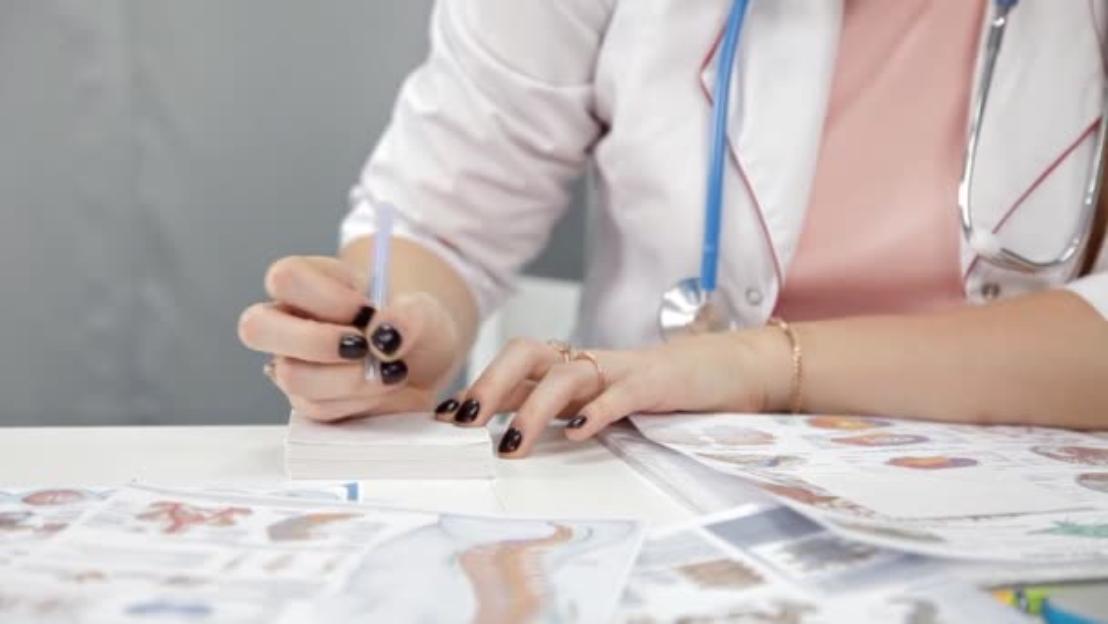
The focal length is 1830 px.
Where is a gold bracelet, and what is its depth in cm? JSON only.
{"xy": [795, 364], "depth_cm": 97.8}
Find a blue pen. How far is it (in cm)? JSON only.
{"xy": [379, 272], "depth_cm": 92.2}
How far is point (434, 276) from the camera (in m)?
1.12
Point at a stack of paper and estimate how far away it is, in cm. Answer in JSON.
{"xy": [387, 449], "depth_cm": 84.4}
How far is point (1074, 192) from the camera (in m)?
1.05
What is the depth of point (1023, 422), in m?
0.98
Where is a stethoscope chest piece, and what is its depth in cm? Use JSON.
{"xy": [693, 311], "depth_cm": 105.4}
